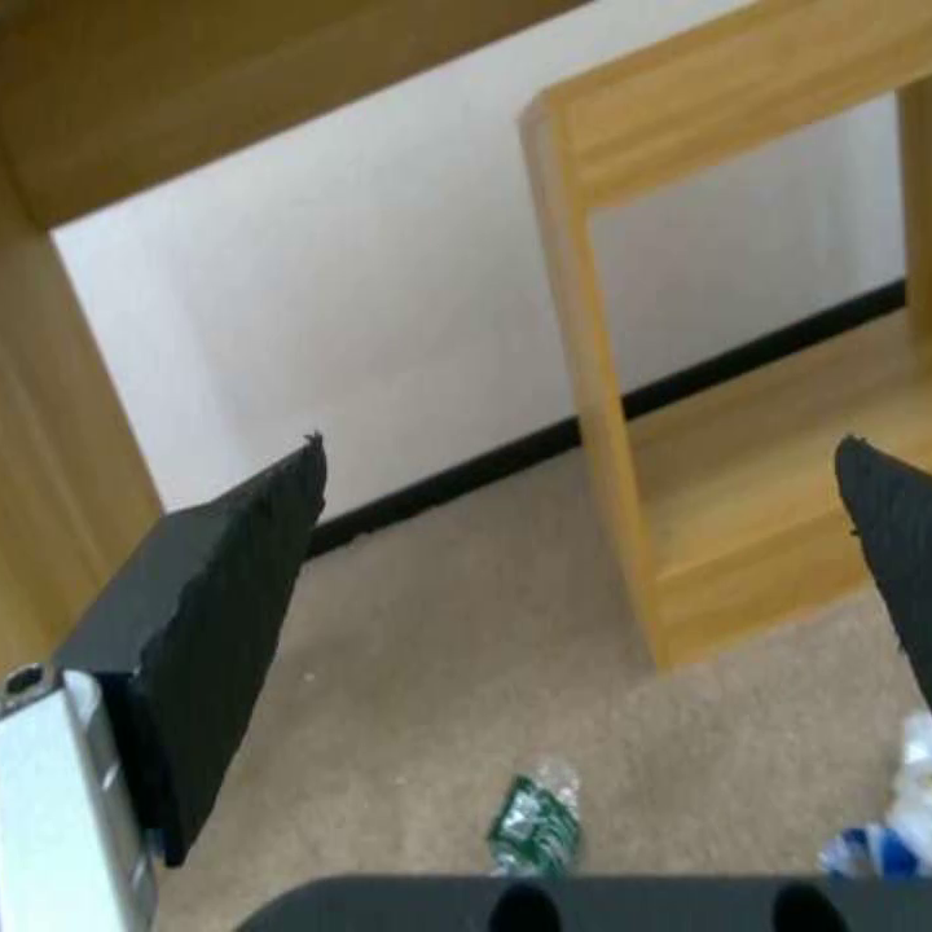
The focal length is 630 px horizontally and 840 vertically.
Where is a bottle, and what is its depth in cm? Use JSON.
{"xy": [535, 817], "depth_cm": 54.5}
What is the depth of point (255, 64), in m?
0.79
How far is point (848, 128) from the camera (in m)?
1.15
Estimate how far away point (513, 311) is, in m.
1.20
